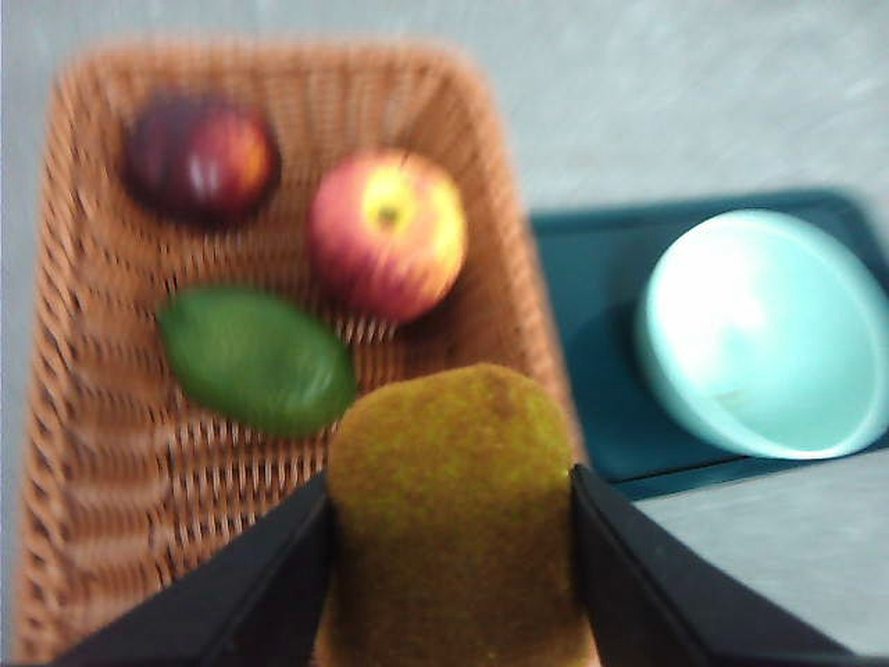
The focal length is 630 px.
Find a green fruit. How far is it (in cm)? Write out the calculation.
Location: (257, 359)
Opposite edges: (229, 418), (281, 298)
Apparent size = sqrt((281 - 229)^2 + (418 - 298)^2) = 131 px
Real size: about 5.2 cm
Depth = focal length * real size / apparent size = 630 * 5.2 / 131 = 25.0 cm
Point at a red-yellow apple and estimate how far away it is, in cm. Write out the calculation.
Location: (389, 235)
Opposite edges: (388, 150), (388, 323)
Apparent size = 323 - 150 = 173 px
Real size: about 7.8 cm
Depth = focal length * real size / apparent size = 630 * 7.8 / 173 = 28.4 cm
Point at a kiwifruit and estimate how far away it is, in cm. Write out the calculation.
Location: (452, 513)
Opposite edges: (339, 520), (566, 514)
Apparent size = sqrt((566 - 339)^2 + (520 - 514)^2) = 227 px
Real size: about 3.8 cm
Depth = focal length * real size / apparent size = 630 * 3.8 / 227 = 10.5 cm
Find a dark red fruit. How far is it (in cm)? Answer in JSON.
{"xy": [197, 156], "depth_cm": 26.6}
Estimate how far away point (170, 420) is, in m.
0.273
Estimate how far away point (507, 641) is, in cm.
9.8
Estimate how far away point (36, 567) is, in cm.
20.9
